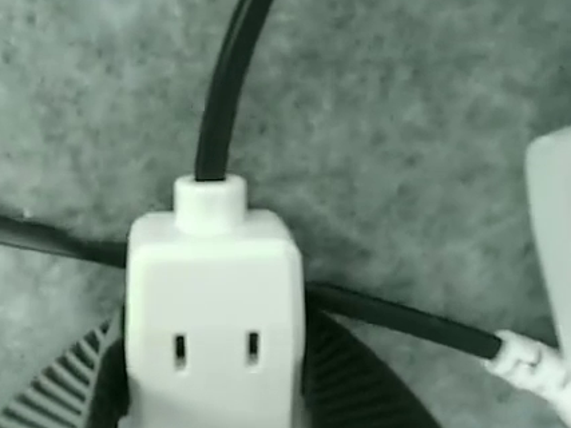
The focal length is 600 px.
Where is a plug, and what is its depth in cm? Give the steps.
Location: (214, 335)
Edges: (126, 335), (304, 335)
Apparent size = 304 - 126 = 178 px
Physical size ~ 2.8 cm
Distance from the camera = focal length * physical size / apparent size = 600 * 2.8 / 178 = 9.4 cm
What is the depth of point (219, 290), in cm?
9.2
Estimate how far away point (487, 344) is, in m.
0.12
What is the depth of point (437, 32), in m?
0.10
